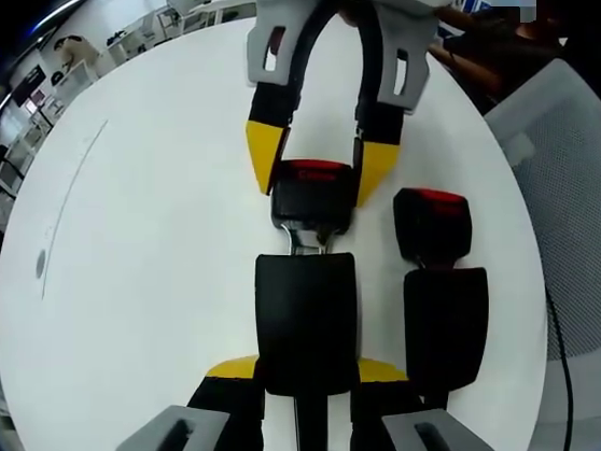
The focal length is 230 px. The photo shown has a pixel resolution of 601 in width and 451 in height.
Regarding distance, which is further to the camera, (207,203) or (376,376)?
(207,203)

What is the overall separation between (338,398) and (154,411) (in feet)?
0.46

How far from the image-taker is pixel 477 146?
0.616 ft

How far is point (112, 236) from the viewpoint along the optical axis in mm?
158

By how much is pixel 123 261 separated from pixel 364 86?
0.717 feet

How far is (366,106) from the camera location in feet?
0.37

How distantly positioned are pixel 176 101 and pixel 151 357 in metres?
0.28

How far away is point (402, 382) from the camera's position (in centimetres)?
6.9

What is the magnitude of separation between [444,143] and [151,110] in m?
0.35

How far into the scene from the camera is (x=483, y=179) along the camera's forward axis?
17.0 centimetres

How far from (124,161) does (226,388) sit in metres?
0.25

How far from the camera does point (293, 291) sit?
0.331 feet

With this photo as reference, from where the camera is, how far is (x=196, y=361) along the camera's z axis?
11.9 cm

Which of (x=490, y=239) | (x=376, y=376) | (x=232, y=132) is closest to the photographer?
(x=376, y=376)

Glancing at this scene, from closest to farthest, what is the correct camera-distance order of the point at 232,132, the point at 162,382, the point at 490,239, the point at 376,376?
the point at 376,376 < the point at 162,382 < the point at 490,239 < the point at 232,132

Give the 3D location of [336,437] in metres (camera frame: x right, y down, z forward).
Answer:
(0.023, 0.134, 0.096)

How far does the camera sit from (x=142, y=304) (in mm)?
134

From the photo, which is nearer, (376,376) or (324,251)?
(376,376)

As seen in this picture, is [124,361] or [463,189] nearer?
[124,361]

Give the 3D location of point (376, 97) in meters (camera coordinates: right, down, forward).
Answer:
(0.042, -0.073, 0.109)

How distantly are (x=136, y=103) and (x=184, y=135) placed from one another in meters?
0.17

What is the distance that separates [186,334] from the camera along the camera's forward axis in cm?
12.7

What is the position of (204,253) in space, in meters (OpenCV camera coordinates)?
(-0.068, 0.019, 0.149)
